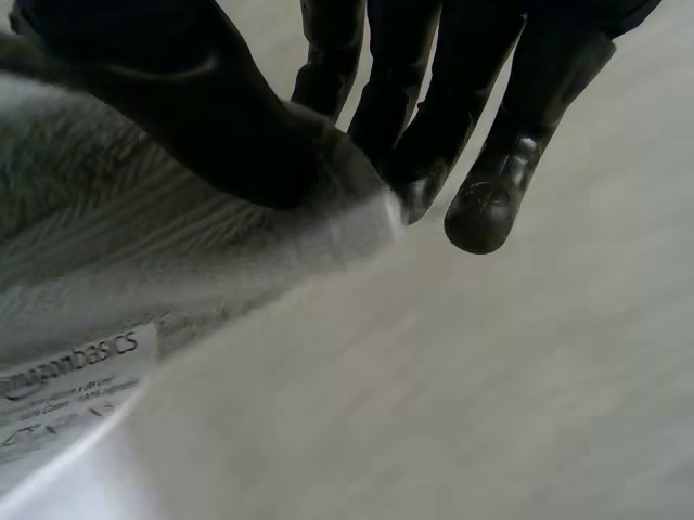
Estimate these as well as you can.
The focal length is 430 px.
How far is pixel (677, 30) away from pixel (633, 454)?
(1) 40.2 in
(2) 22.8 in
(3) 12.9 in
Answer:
2
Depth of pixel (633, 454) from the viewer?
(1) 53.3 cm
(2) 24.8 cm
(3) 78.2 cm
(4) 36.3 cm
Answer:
1
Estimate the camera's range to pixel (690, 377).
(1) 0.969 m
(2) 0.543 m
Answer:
2
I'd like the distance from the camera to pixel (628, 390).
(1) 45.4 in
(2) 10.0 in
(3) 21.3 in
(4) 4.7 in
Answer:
3
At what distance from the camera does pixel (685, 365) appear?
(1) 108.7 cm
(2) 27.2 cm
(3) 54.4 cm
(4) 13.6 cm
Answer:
3
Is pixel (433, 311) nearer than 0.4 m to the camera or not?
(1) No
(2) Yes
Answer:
1
